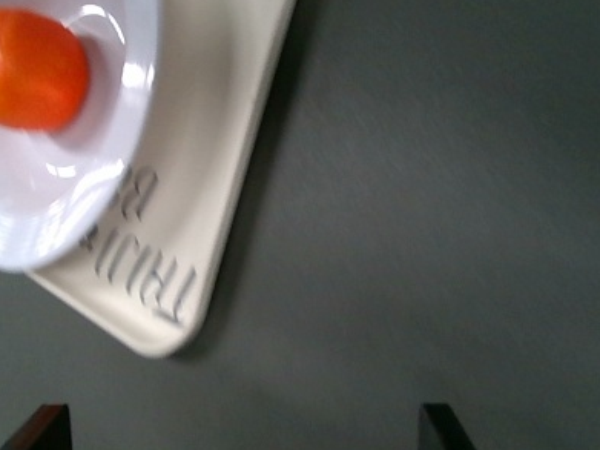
The point at (x=453, y=180) appears at a camera distance of 0.22 m.
In the depth comparison of the point at (x=547, y=225) and the point at (x=135, y=361), the closer one is the point at (x=547, y=225).
From where the picture was taken, the point at (x=471, y=418) is about 0.21 m away.
From where the picture was taken, the point at (x=309, y=418) is about 0.25 m away.
Looking through the camera, the point at (x=471, y=283) is about 0.22 m away.
